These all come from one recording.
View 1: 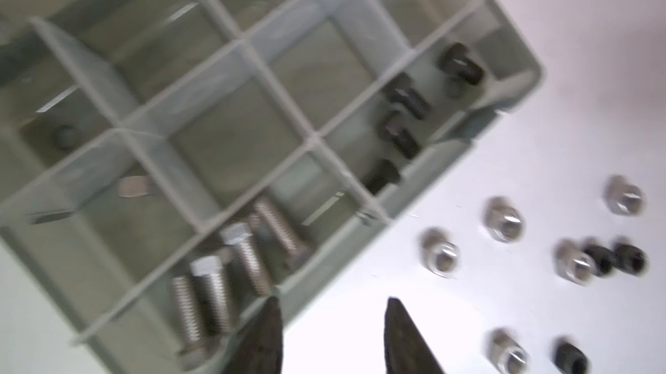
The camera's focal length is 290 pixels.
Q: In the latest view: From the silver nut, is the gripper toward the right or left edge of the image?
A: left
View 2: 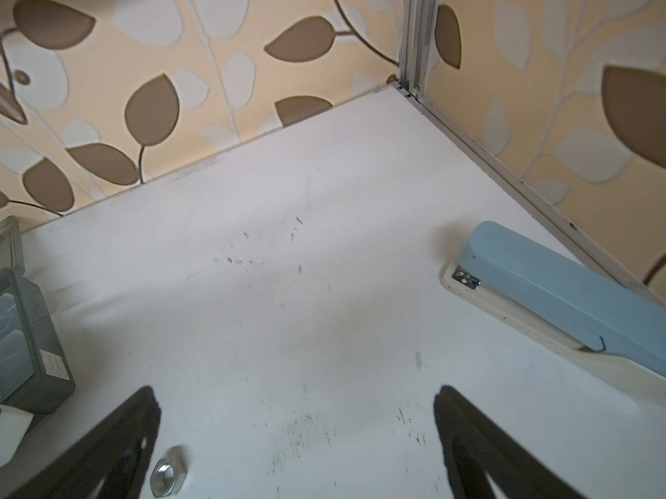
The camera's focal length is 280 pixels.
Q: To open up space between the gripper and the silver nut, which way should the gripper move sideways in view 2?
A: right
